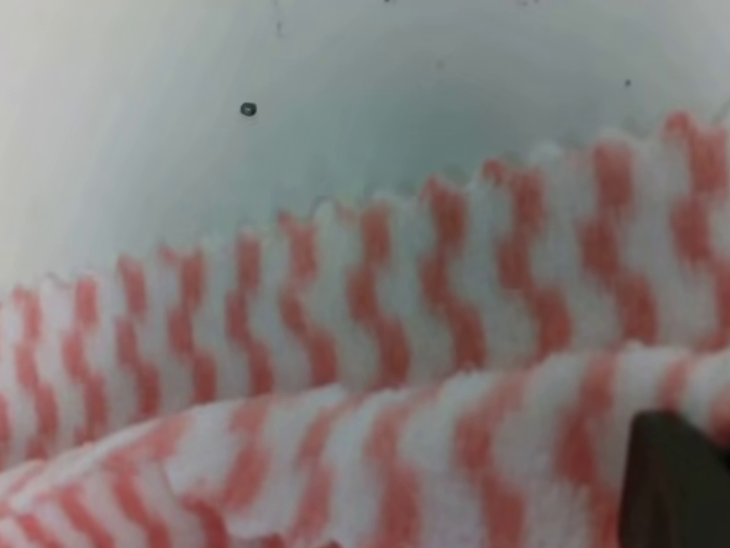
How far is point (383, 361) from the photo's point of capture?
0.533 feet

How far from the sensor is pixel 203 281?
17.9 centimetres

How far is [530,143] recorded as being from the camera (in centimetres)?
16.6

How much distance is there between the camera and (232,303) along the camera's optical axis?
0.176 m

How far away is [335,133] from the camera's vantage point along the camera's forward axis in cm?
18.2

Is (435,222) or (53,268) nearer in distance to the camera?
(435,222)

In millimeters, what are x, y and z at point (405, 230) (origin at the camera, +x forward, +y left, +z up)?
(164, -7, 8)

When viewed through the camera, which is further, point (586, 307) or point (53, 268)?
point (53, 268)

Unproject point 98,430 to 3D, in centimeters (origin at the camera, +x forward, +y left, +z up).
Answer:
(18.4, 5.6, -3.3)

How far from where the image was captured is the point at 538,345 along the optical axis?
15.2 cm

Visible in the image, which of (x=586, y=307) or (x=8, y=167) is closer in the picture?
(x=586, y=307)

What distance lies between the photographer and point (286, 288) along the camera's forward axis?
172mm

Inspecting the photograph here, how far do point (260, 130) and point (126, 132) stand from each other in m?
0.035

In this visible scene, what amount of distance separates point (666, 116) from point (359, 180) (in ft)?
0.192

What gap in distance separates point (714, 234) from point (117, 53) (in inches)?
5.37

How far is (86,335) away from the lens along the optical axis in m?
0.188

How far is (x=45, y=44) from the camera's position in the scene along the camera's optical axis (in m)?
0.215

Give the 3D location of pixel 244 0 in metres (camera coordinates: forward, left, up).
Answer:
(0.193, 0.026, 0.059)

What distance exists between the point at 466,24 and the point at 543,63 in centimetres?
1.8

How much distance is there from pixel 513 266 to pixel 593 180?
20 millimetres

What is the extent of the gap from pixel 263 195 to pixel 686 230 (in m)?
0.085
